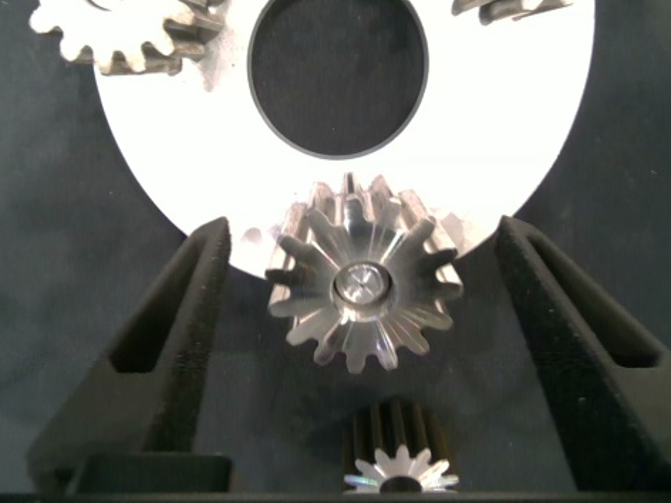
1. Which is farther from the spot the photo was taken from, the white round plate located at <513, 124> or the larger gear located at <366, 286>? Tell me briefly.
The white round plate is farther.
2. Distance of the larger gear located at <366, 286> relative to the white round plate located at <513, 124>? Tell me briefly.
Approximately 67 mm.
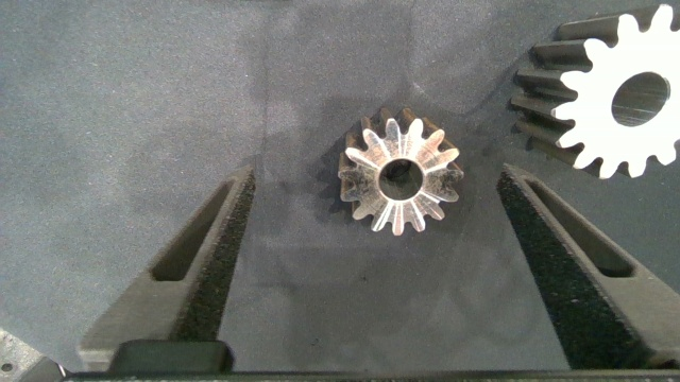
3. Which is farther from the spot the photo was taken from, the spot at <363, 312> or the spot at <525, 250>? Tell me briefly.
The spot at <363, 312> is farther.
4. Distance of the spot at <363, 312> relative to the spot at <202, 144>? Tell me briefly.
Approximately 105 mm.
